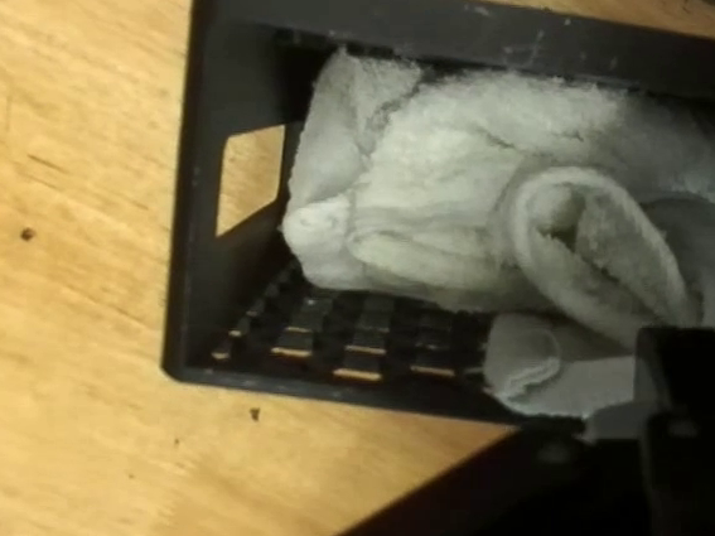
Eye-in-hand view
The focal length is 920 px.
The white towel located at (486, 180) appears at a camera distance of 20.3 cm.
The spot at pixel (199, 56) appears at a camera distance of 17.0 cm.
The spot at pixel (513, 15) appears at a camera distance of 16.1 cm.
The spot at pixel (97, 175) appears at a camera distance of 31.4 cm.
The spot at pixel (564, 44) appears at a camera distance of 16.2 cm.
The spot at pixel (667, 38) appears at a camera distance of 15.9 cm.
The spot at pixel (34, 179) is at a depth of 31.6 cm.
